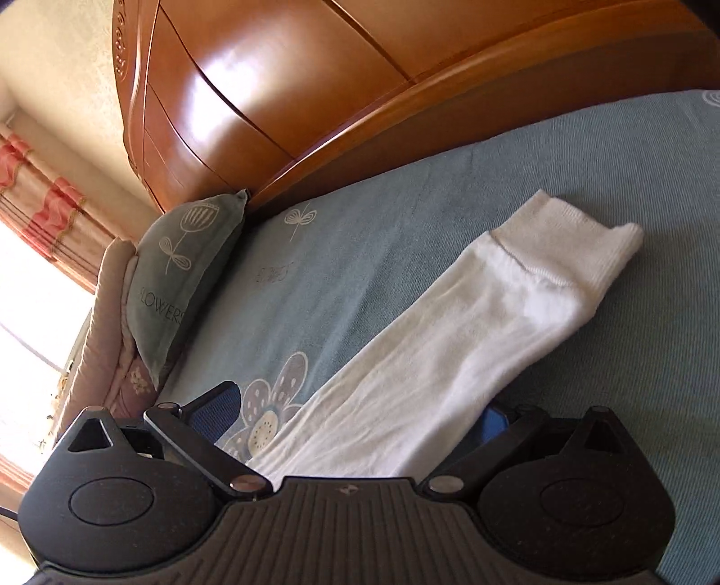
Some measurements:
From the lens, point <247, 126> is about 45 centimetres away.
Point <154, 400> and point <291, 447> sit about 66 centimetres from each other.
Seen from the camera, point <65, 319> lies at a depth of 179 centimetres.
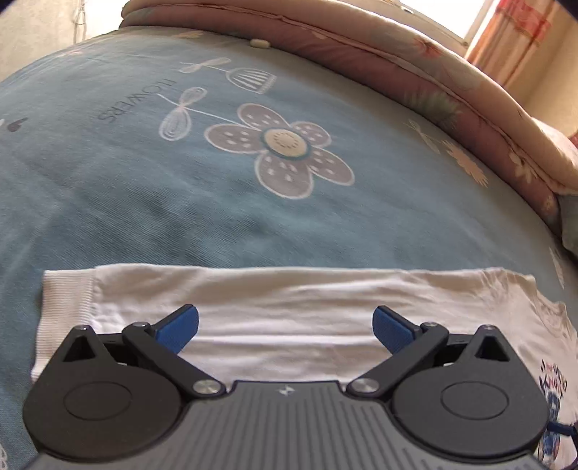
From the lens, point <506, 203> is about 49 centimetres away.
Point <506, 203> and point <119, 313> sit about 74 centimetres from each other.
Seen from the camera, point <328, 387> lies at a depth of 6 centimetres.
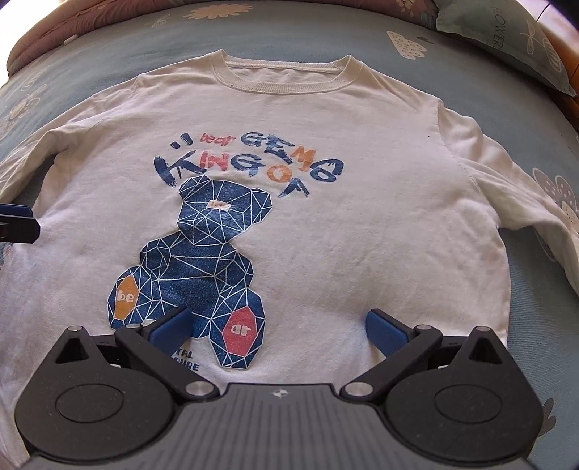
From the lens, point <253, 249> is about 16 centimetres away.
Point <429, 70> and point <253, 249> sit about 37 centimetres from each other.
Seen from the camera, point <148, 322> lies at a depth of 14 centimetres.
